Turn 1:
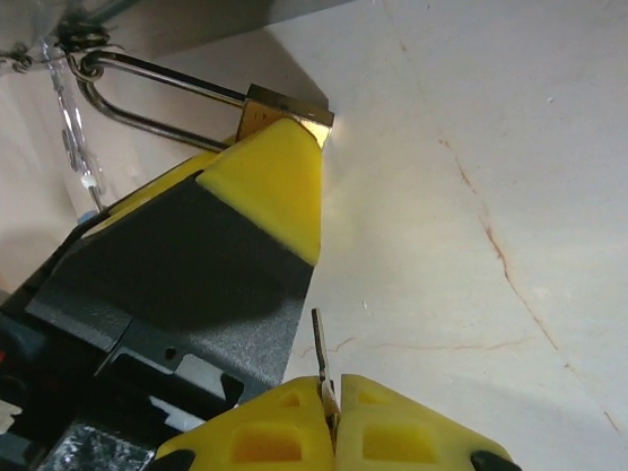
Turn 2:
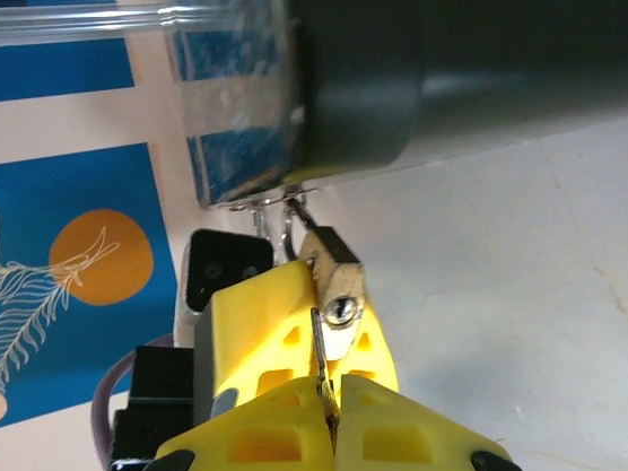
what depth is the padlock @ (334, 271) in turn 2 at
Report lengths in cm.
around 11.0 centimetres
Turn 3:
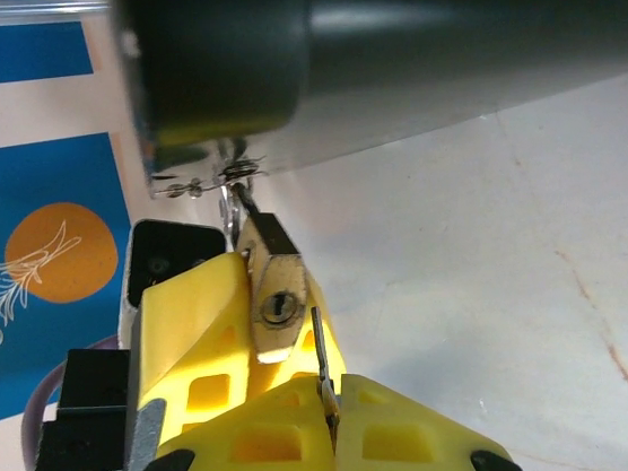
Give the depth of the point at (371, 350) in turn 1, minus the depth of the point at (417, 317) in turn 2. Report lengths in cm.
-5.6 centimetres
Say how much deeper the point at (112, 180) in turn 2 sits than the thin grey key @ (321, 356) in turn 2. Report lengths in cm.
around 66.3 centimetres
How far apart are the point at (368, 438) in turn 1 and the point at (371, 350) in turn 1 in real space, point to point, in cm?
around 9.1 centimetres
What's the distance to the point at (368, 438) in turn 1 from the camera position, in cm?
around 7.0 centimetres
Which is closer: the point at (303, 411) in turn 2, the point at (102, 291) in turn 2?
the point at (303, 411) in turn 2
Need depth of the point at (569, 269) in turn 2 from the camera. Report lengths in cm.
around 12.1 centimetres
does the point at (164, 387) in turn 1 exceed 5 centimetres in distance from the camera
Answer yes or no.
yes
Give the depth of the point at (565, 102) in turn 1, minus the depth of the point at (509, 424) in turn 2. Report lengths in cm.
-7.9 centimetres
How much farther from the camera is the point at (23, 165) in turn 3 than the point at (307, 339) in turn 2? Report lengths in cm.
60.8 centimetres
